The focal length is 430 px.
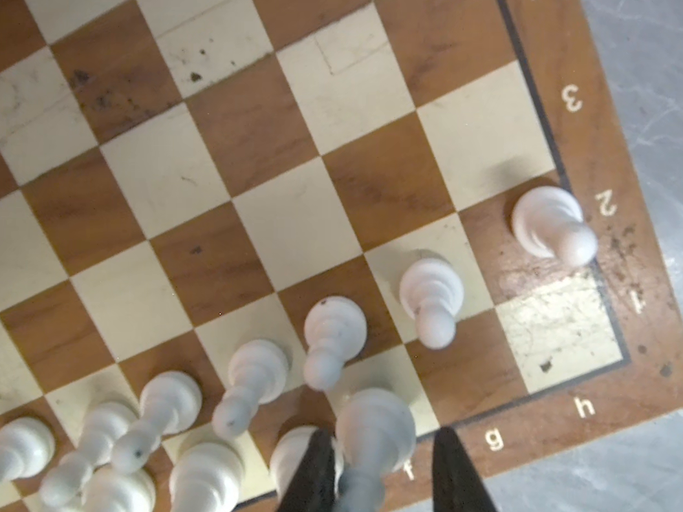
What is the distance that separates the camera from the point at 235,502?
0.436 ft

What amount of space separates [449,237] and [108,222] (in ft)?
0.29

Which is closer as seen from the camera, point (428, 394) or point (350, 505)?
point (350, 505)

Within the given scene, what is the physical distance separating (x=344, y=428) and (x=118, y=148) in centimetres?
8.5

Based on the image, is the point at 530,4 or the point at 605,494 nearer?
the point at 530,4

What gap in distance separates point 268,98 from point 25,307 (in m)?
0.09

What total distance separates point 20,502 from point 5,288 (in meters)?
0.07

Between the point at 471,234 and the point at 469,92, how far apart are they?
0.03 metres

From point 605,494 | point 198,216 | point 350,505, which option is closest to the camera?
point 350,505

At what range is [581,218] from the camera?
0.10 metres

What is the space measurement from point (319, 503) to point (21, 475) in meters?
0.11

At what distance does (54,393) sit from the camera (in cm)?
14.0

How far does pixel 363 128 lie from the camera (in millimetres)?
103

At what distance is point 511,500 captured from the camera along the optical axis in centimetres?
14.5

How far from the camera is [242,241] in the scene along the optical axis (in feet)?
0.38

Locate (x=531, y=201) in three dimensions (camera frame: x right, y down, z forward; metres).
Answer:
(0.045, -0.012, 0.097)

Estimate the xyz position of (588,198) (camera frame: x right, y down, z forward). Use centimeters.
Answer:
(6.0, -1.3, 9.9)

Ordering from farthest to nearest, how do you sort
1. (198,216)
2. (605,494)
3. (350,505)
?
1. (605,494)
2. (198,216)
3. (350,505)

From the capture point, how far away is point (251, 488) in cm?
13.8

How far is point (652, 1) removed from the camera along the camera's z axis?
0.10 metres

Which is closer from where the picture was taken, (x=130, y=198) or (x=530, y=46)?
(x=530, y=46)

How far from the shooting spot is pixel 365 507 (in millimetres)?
87

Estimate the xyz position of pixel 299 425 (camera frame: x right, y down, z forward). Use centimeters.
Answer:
(-1.1, 4.3, 13.0)
